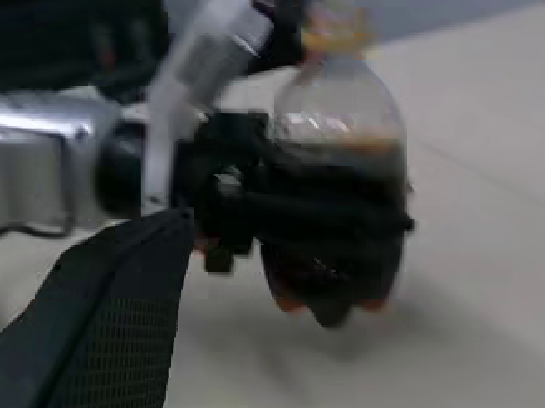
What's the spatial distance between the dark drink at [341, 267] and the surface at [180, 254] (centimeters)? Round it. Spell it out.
twenty-one centimetres

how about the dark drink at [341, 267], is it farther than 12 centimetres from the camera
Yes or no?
yes

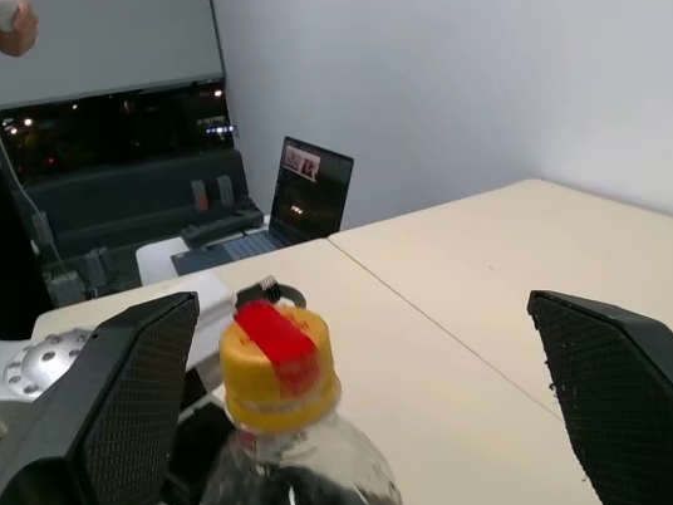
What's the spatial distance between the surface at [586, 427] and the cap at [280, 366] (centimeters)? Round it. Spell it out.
six centimetres

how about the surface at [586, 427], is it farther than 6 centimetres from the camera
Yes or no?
yes

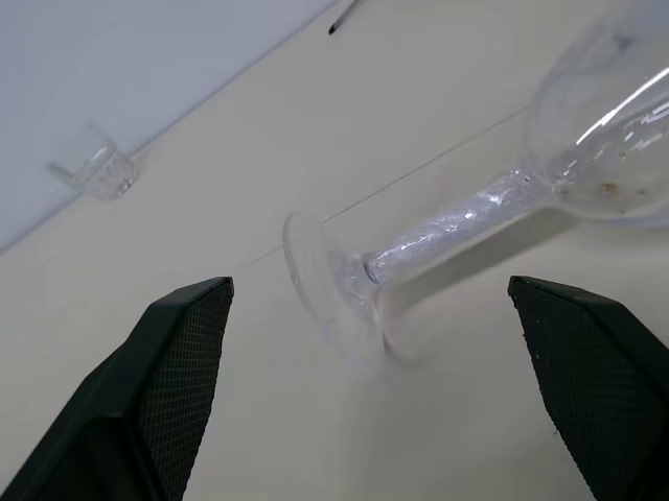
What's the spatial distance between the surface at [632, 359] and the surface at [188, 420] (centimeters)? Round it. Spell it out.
seven centimetres

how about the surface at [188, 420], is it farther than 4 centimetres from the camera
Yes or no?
yes

